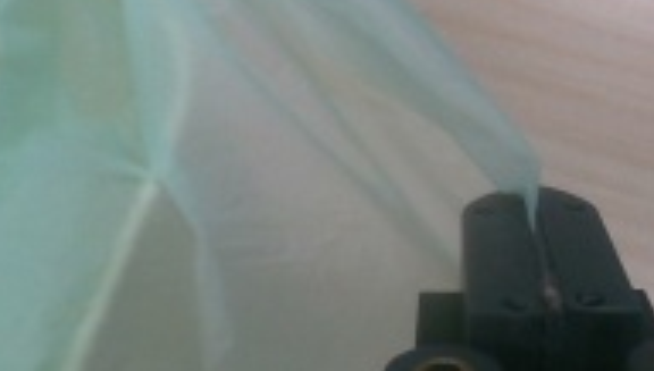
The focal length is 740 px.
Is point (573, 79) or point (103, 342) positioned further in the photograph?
point (573, 79)

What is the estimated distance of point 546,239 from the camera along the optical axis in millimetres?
99

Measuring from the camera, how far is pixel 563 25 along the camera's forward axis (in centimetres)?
26.8

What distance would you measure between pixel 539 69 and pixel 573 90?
1.5cm

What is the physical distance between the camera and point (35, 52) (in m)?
0.296

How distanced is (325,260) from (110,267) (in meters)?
0.067

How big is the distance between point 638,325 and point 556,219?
35 millimetres

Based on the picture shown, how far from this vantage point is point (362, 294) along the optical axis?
8.95 inches

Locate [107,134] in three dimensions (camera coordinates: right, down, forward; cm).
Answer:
(-7.3, -1.7, 27.0)

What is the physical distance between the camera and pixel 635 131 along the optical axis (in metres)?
0.241

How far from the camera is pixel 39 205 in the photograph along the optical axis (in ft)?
0.850

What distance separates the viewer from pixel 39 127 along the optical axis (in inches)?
10.96

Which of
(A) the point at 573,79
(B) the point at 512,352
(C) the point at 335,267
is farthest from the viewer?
(A) the point at 573,79

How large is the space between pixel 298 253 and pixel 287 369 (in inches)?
1.43

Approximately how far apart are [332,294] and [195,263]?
4.4 cm

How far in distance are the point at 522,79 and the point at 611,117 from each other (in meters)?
0.035

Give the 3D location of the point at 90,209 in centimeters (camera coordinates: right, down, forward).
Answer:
(-7.4, 0.8, 25.5)

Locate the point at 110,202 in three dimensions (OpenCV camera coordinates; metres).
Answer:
(-0.068, 0.006, 0.255)

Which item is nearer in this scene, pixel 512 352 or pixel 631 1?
pixel 512 352

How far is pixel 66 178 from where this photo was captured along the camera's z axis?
263mm

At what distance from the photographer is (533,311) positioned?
79 millimetres

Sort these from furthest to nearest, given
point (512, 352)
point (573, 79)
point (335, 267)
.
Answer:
point (573, 79) → point (335, 267) → point (512, 352)

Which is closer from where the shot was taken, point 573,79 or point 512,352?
point 512,352
